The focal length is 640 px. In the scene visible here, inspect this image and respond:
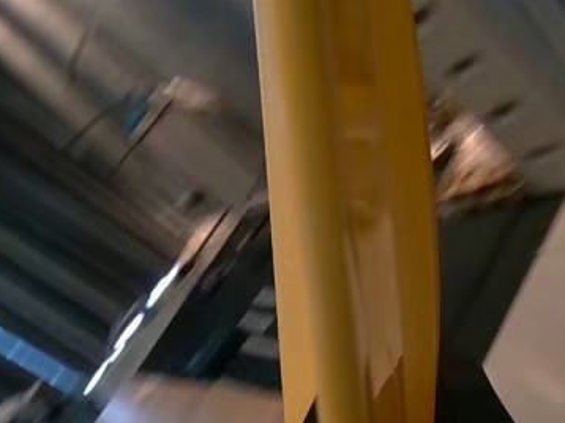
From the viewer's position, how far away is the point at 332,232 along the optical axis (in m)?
0.064

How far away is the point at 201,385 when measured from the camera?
60.6 cm

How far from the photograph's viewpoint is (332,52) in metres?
0.068

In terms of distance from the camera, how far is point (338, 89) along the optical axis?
0.068 m

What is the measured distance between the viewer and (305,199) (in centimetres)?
6.5

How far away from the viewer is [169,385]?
2.217 ft

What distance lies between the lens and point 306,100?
6.5 centimetres

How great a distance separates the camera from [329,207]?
0.064 m

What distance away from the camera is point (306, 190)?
0.212 feet
